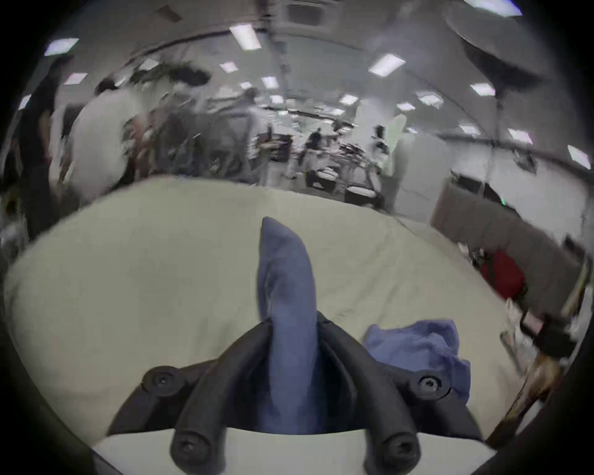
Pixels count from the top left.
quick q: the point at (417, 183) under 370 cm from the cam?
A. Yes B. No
A

